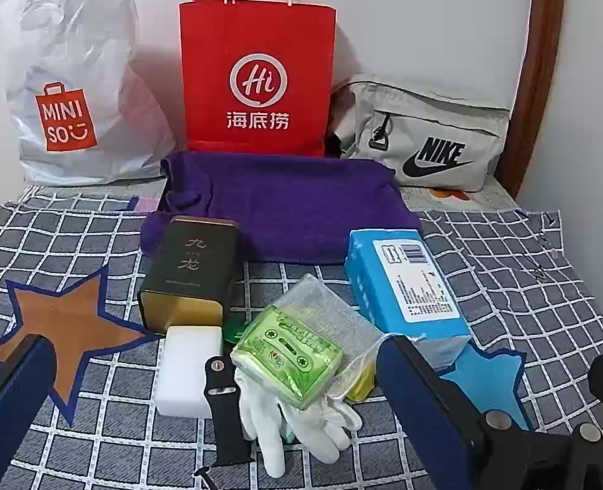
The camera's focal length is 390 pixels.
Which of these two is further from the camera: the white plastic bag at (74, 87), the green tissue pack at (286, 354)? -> white plastic bag
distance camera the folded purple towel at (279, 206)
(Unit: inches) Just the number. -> 21.5
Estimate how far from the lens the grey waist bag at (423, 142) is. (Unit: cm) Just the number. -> 61.2
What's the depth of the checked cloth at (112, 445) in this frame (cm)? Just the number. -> 25.4
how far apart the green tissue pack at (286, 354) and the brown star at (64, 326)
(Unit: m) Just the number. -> 0.233
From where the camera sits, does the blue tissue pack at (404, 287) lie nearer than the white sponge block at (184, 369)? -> no
